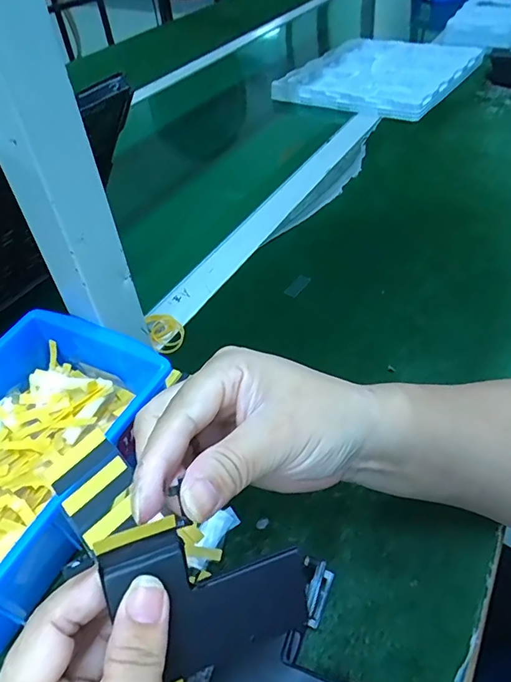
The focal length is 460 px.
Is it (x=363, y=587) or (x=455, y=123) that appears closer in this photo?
(x=363, y=587)

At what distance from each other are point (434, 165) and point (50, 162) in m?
0.54

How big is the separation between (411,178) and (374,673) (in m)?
0.55

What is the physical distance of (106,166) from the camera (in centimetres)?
41.7

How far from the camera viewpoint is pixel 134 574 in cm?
16.9

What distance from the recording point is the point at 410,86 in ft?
2.71

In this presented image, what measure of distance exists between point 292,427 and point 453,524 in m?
0.18

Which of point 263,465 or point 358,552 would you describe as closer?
point 263,465

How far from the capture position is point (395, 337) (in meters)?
0.42

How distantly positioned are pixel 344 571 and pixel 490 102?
0.83m

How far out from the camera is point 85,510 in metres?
0.20

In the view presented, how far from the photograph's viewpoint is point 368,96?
30.13 inches

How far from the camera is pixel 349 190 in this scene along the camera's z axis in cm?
61.3

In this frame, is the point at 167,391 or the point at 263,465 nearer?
the point at 263,465

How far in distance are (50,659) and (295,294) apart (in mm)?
366

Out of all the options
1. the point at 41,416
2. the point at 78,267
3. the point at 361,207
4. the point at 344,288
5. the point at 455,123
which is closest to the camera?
the point at 78,267

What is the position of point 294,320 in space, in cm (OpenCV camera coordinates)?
(3.8, -2.0, 44.7)

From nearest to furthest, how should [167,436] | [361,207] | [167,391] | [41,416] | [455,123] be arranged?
[167,436]
[167,391]
[41,416]
[361,207]
[455,123]

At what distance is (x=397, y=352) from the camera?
0.41 metres

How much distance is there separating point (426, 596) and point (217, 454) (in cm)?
18.1

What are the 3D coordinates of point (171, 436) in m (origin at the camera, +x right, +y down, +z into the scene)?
(-0.033, 0.037, 0.180)

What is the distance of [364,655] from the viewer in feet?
0.83

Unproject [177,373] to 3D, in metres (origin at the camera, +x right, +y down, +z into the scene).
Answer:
(-0.066, 0.028, 0.393)
